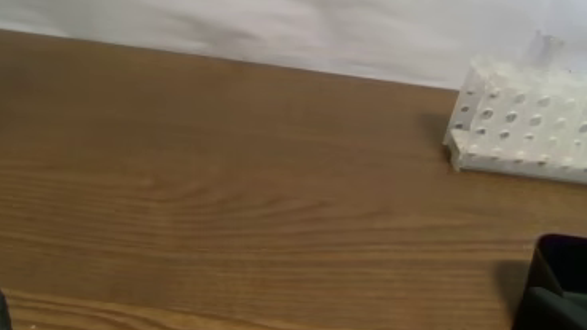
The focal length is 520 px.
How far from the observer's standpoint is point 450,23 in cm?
60.4

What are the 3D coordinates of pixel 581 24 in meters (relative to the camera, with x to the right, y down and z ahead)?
(0.330, -0.162, 0.606)

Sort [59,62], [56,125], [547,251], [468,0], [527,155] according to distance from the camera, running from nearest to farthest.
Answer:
1. [547,251]
2. [56,125]
3. [527,155]
4. [59,62]
5. [468,0]

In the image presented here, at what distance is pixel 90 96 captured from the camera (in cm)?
50.2

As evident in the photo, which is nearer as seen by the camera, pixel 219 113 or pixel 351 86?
pixel 219 113

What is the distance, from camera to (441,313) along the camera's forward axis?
34.6 centimetres

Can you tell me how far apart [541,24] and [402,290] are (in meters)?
0.411

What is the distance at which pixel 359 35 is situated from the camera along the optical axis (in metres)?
0.613

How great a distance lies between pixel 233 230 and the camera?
37.7 cm

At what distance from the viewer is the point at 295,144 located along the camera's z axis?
1.598 feet

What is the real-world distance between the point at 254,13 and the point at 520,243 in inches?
14.62

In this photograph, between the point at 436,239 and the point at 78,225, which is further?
the point at 436,239

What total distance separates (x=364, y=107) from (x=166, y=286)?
325 mm

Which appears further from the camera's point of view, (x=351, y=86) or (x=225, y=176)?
(x=351, y=86)

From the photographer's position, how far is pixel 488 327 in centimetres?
34.3

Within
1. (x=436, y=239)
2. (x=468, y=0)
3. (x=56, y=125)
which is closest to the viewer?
(x=436, y=239)

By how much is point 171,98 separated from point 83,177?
0.155 metres

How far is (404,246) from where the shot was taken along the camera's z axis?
0.394 metres

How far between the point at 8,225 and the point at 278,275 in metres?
0.188

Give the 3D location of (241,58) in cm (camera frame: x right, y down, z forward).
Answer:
(-6.4, -13.2, 62.9)

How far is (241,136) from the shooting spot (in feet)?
1.595

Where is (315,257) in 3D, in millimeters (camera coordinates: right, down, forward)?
(14, 64, 369)

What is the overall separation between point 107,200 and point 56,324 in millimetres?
113
